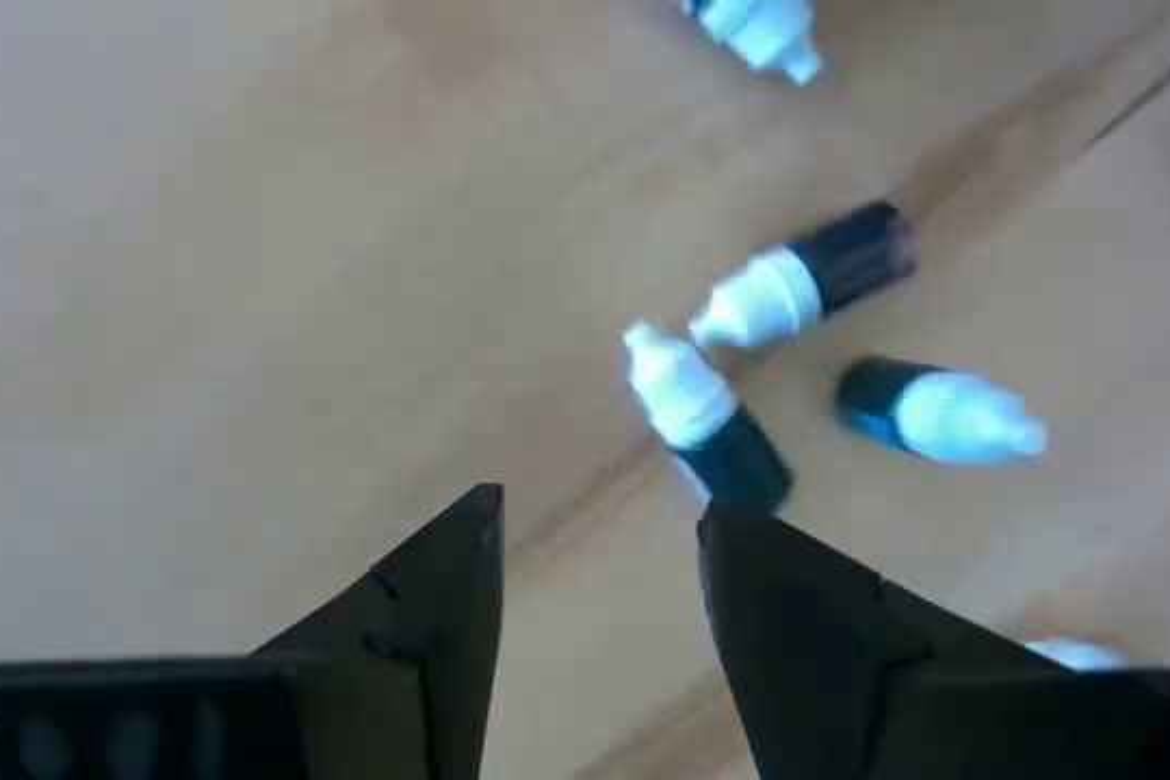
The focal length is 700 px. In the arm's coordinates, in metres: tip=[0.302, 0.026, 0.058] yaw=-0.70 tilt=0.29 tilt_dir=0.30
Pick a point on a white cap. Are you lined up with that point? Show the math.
White cap: at (681, 388)
Spot straight below the gripper: (573, 478)
Offset right in the image ≈ 0.020 m
Offset up in the image ≈ 0.018 m
Image right, in the arm's axes = (cos(yaw), sin(yaw)) = (cos(-0.70), sin(-0.70)) = (0.765, -0.644)
Image up, in the arm's axes = (-sin(yaw), cos(yaw)) = (0.644, 0.765)
Move = offset right × image right + offset up × image up = 0.020 × (0.765, -0.644) + 0.018 × (0.644, 0.765) = (0.027, 0.001) m
Target = tip + move = (0.302, 0.026) + (0.027, 0.001) = (0.329, 0.027) m
Length of the move = √(0.027² + 0.001²) = 0.027 m
Lined up (within 0.02 m)? 0.027 ≥ 0.02, so no
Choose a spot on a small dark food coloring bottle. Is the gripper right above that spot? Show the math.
Small dark food coloring bottle: at (811, 274)
Spot straight below the gripper: (573, 478)
Offset right in the image ≈ 0.044 m
Offset up in the image ≈ 0.040 m
Image right, in the arm's axes = (cos(yaw), sin(yaw)) = (cos(-0.70), sin(-0.70)) = (0.765, -0.644)
Image up, in the arm's axes = (-sin(yaw), cos(yaw)) = (0.644, 0.765)
Move = offset right × image right + offset up × image up = 0.044 × (0.765, -0.644) + 0.040 × (0.644, 0.765) = (0.059, 0.002) m
Target = tip + move = (0.302, 0.026) + (0.059, 0.002) = (0.361, 0.028) m
Length of the move = √(0.059² + 0.002²) = 0.059 m
Lined up (within 0.02 m)? 0.059 ≥ 0.02, so no
